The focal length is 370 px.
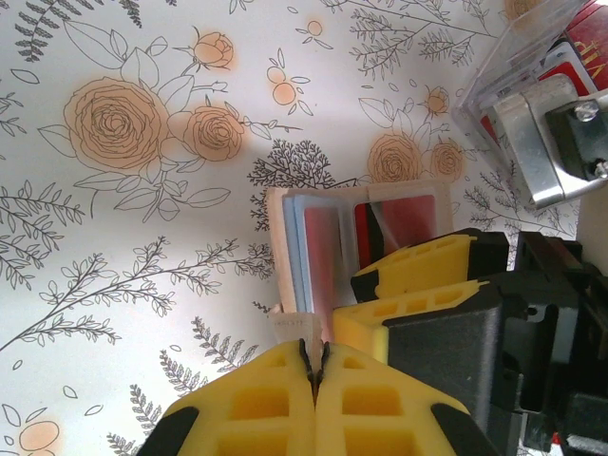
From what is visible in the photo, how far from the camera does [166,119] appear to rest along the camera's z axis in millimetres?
166

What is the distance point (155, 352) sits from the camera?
6.42 inches

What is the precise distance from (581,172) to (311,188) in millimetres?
117

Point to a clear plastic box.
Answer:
(514, 66)

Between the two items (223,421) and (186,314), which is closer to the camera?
(223,421)

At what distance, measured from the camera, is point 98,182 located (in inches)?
6.09

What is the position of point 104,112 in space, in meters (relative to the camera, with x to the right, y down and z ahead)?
(-0.086, -0.049, 0.156)

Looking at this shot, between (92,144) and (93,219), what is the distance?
0.031 metres

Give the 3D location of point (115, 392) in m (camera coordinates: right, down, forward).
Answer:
(-0.082, 0.070, 0.156)

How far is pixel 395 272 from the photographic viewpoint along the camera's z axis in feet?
0.602

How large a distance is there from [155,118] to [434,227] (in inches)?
6.41

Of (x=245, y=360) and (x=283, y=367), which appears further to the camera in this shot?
(x=245, y=360)

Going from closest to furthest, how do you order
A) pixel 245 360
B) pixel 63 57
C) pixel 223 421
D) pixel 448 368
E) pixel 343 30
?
1. pixel 223 421
2. pixel 448 368
3. pixel 63 57
4. pixel 245 360
5. pixel 343 30

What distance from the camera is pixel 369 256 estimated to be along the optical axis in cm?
20.1

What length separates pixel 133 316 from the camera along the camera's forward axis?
16.0 centimetres

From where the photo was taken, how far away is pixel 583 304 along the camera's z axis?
0.117m

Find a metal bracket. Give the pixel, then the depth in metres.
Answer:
(532, 142), 0.123 metres

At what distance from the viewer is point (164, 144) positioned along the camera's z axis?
166 mm

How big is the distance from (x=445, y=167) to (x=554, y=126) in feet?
0.393
